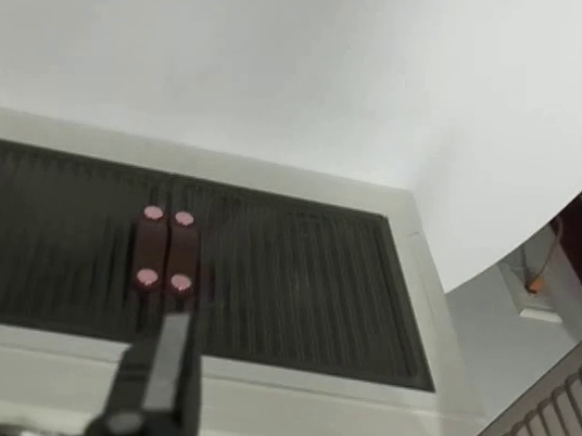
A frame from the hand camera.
Which one is more in the foreground, the point at (88, 370) or the point at (354, 35)? The point at (88, 370), by the look of it.
How much is the distance from the point at (88, 370) to the point at (354, 35)? roughly 345 millimeters
Give the depth of the point at (147, 98) relative to the camera. It's roughly 674 millimeters from the lens.
How much is the distance from the point at (287, 116) to the point at (207, 106)? Looks like 68 millimeters.
Roughly how far is the point at (256, 125) from the point at (98, 21) in the actual scene? My estimate is 156 millimeters.
depth of the point at (256, 125) Approximately 694 millimeters.
Tell me the distance from the viewpoint to the point at (287, 116). 689 millimeters, roughly.
